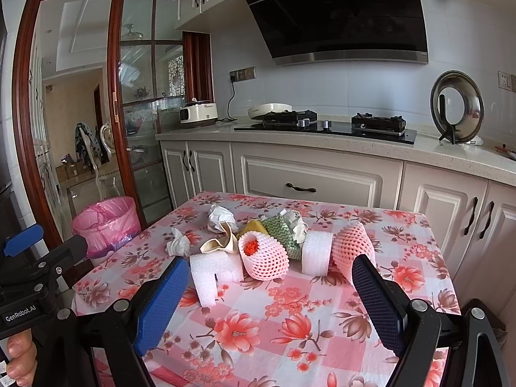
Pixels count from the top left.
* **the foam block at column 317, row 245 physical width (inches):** 2
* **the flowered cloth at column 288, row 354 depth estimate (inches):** 10
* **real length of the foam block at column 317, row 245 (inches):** 3
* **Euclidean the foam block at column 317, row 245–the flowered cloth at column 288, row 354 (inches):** 8
